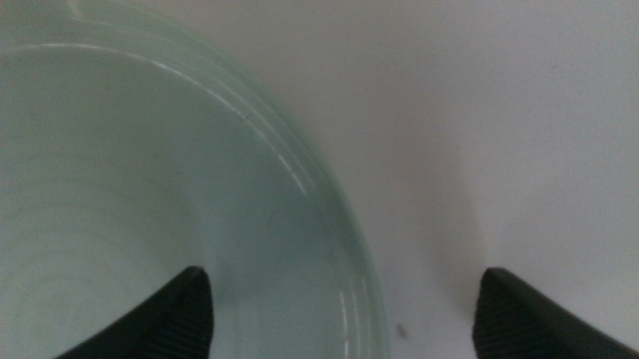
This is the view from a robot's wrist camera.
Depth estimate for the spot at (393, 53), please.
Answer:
Around 11.4 cm
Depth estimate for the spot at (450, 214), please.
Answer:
Around 11.4 cm
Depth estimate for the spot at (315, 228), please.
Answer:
Around 11.4 cm
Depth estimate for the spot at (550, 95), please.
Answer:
Around 11.1 cm
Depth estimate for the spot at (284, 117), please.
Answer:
Around 11.6 cm
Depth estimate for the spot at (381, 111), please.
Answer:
Around 11.4 cm
